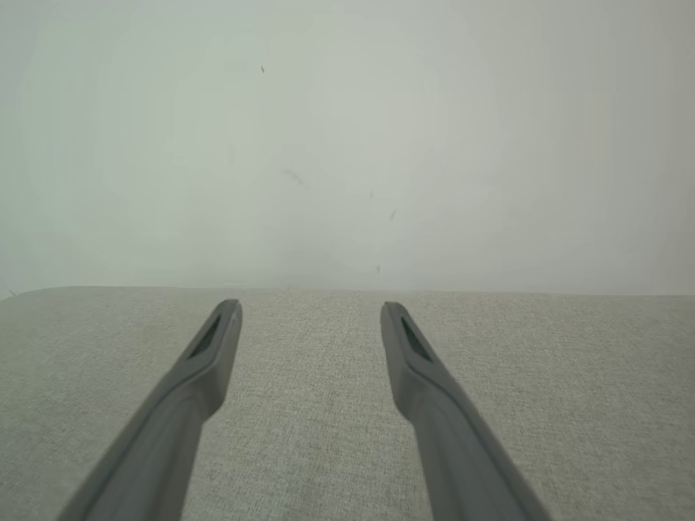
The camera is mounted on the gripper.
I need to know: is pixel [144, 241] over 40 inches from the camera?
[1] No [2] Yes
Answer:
[1] No
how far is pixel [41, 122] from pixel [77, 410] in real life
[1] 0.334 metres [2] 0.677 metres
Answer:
[2] 0.677 metres
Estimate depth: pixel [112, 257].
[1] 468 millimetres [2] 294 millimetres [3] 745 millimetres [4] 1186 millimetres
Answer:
[3] 745 millimetres
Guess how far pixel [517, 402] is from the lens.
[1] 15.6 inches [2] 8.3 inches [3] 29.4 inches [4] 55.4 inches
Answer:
[2] 8.3 inches
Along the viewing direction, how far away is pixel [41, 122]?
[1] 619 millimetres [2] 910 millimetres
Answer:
[1] 619 millimetres
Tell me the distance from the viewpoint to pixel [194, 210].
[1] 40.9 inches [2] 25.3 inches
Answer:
[2] 25.3 inches
